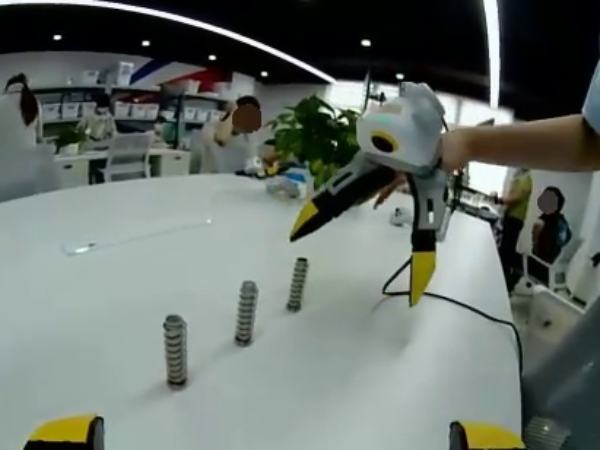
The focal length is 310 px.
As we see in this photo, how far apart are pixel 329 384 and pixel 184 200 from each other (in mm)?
673

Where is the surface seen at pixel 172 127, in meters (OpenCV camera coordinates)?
(-1.801, -1.482, 4.094)

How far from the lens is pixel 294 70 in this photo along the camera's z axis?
6181mm

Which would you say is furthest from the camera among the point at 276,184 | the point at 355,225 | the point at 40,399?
the point at 276,184

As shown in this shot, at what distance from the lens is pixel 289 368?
0.23 metres

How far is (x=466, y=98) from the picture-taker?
476.8 cm

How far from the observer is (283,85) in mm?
6633

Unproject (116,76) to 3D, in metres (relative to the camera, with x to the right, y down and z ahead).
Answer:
(-3.334, -2.993, 4.611)

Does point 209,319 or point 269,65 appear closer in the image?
point 209,319

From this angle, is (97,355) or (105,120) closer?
(97,355)

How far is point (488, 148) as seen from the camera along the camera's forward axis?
29.9 cm

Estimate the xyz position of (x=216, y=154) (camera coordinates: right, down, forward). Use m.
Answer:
(-0.451, -0.404, 1.641)

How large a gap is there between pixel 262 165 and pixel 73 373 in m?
1.28

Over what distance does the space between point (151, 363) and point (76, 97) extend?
239.01 inches

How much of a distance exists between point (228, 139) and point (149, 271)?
1446 millimetres

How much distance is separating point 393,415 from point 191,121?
655.7 cm

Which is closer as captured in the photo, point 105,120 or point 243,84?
point 105,120

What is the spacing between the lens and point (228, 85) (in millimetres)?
6424

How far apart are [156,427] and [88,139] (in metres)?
3.84

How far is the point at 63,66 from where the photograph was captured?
3.80 meters

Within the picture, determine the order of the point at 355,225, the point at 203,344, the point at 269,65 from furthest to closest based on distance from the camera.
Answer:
the point at 269,65, the point at 355,225, the point at 203,344

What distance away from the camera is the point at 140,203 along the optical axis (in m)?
0.69

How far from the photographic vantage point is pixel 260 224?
0.65m
